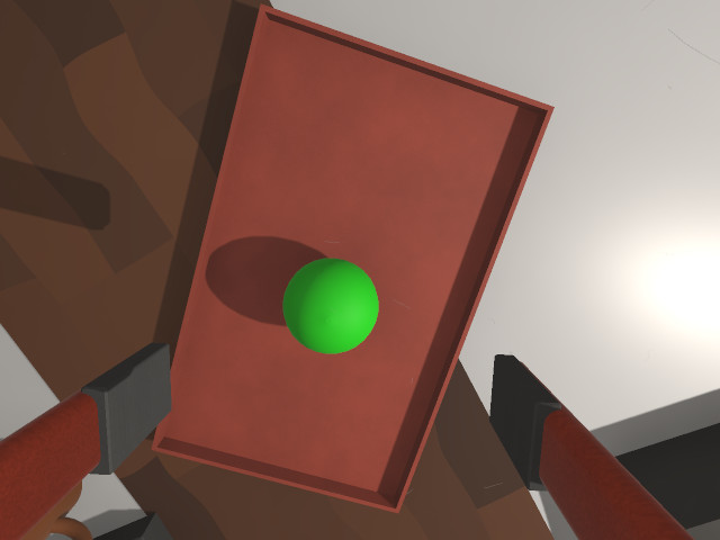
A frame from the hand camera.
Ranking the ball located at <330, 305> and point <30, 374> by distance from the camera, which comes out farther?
point <30, 374>
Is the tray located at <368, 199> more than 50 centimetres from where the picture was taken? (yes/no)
No.
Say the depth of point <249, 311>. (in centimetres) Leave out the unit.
28.8
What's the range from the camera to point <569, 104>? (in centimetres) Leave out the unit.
27.1
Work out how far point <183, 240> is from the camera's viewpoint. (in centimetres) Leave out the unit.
28.0
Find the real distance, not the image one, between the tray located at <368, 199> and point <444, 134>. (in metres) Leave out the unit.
0.062
